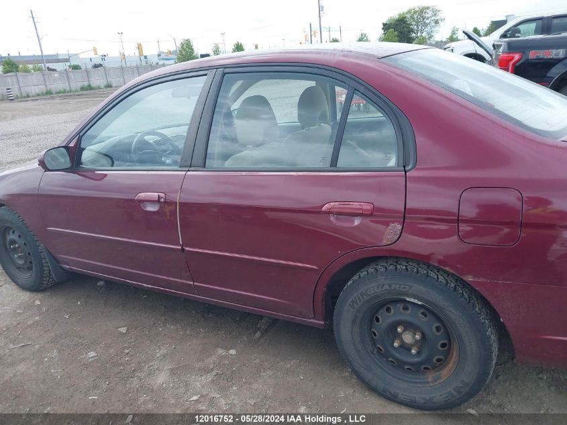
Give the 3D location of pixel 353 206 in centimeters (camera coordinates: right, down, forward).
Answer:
(32, -3, 216)

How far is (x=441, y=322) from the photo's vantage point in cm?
215

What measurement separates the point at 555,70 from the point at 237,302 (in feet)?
20.4

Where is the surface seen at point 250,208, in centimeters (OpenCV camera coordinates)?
(-17, -2, 243)

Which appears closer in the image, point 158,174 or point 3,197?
point 158,174

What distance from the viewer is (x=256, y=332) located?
10.0 feet

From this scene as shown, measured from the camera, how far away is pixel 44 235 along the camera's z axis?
350cm

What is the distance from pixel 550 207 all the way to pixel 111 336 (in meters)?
2.73

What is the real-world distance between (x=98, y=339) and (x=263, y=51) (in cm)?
216

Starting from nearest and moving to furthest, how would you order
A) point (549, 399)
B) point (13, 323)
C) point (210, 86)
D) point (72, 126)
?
1. point (549, 399)
2. point (210, 86)
3. point (13, 323)
4. point (72, 126)

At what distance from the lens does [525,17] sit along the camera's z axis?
10.4 m

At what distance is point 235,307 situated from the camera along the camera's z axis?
2816 millimetres

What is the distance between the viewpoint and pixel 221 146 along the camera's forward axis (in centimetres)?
268

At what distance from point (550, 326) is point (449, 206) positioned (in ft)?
2.09

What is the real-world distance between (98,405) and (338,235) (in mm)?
1589

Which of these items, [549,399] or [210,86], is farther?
[210,86]

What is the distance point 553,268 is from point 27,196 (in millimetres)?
3387

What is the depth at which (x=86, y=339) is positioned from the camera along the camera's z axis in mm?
3168

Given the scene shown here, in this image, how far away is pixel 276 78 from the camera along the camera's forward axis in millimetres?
2592

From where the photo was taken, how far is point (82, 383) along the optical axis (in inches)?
107

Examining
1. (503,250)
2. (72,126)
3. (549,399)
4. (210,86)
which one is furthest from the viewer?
(72,126)

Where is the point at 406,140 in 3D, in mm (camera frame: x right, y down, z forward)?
(551, -322, 2109)
